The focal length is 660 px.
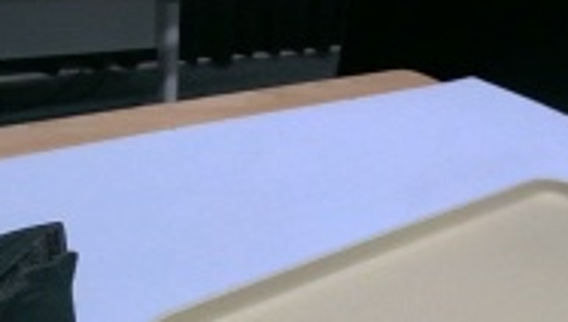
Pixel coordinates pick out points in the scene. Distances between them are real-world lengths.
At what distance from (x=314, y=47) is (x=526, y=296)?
8.171ft

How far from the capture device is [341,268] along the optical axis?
0.380m

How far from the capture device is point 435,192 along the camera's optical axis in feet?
1.618

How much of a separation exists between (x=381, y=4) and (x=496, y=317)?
1313mm

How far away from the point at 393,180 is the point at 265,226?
0.129 meters

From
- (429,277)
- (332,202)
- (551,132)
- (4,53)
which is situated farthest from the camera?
(4,53)

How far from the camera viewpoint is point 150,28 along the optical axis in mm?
1932

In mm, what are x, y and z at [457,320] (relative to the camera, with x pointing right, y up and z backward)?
(95, -87, -347)

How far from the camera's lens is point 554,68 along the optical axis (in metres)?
1.147

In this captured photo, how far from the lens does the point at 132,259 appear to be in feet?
1.212

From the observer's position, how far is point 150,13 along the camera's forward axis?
1908 millimetres

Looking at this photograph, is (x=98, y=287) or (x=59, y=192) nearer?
(x=98, y=287)

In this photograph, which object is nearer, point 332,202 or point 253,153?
point 332,202

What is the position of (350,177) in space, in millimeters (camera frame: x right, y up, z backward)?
(52, -13, -502)

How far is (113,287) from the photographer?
346mm

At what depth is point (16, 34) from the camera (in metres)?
1.800

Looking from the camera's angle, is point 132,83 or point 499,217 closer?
point 499,217

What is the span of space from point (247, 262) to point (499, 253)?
16.7 cm

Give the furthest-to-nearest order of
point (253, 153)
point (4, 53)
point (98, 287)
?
point (4, 53)
point (253, 153)
point (98, 287)

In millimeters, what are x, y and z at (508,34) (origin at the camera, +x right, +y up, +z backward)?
(425, 236, -1239)

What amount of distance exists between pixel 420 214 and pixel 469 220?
0.034 metres

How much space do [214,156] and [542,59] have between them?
33.71 inches

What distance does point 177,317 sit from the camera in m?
0.312
